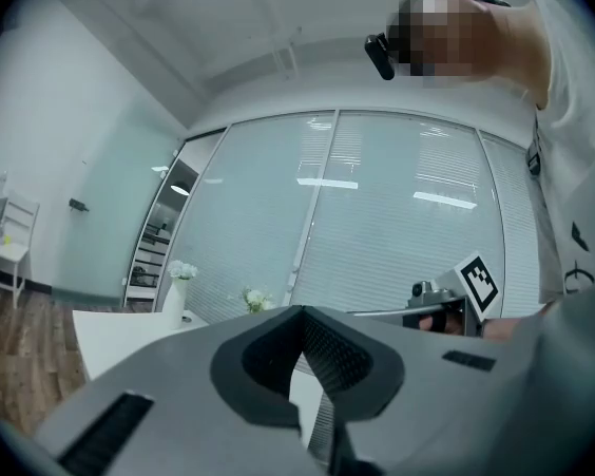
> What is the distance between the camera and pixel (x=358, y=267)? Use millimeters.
It's roughly 695 millimeters from the lens.
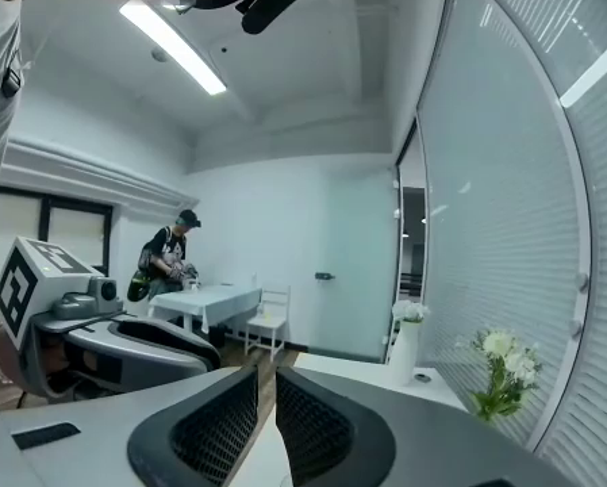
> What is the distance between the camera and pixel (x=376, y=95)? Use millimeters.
It's roughly 2522 millimeters from the lens.
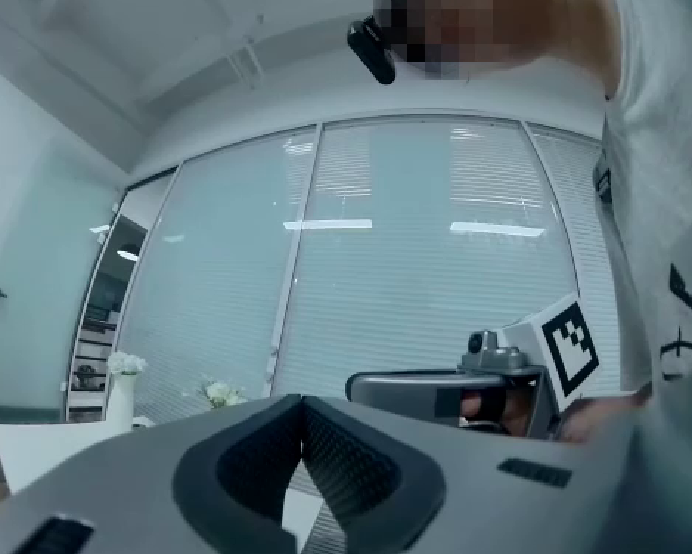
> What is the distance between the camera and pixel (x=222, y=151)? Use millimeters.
It's roughly 1272 millimeters from the lens.
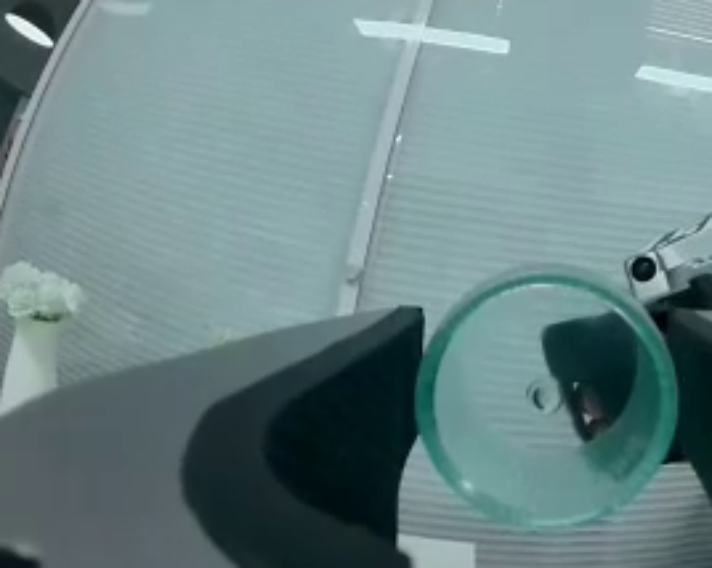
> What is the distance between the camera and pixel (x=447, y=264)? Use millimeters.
It's roughly 759 millimeters from the lens.
